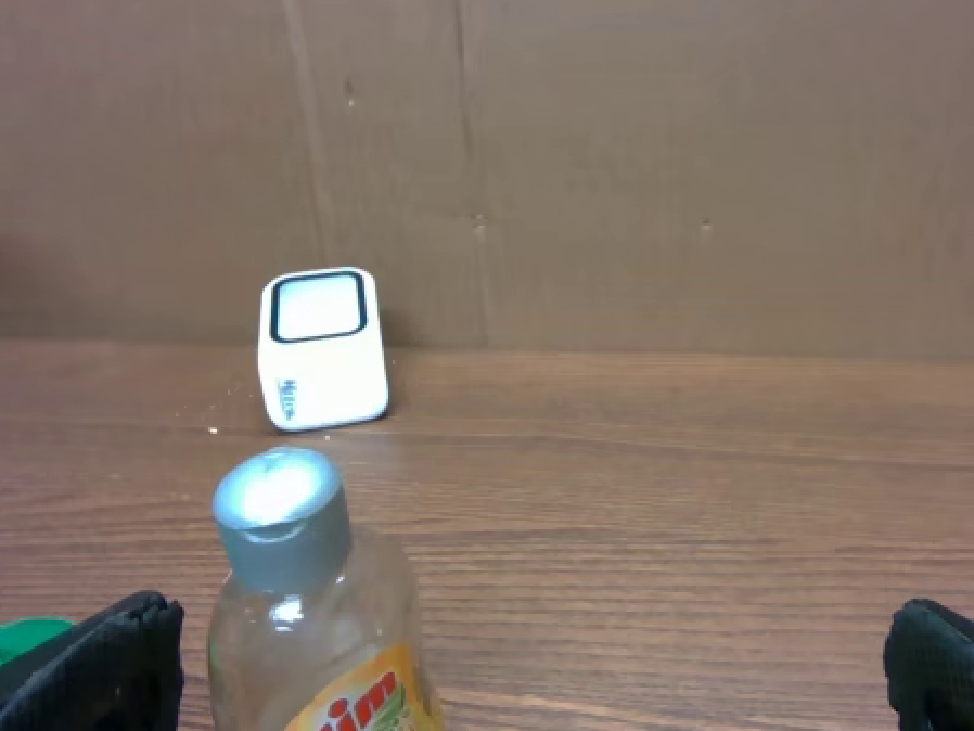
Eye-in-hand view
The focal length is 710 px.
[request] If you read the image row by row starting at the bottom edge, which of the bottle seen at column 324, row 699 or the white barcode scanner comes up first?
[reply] the bottle
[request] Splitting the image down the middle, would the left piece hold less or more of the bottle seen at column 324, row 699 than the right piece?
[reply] more
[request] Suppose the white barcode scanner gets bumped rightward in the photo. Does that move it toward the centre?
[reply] yes
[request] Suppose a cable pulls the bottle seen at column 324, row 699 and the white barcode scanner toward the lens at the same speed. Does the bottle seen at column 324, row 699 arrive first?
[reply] yes
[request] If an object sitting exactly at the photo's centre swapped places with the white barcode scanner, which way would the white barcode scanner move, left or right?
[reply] right
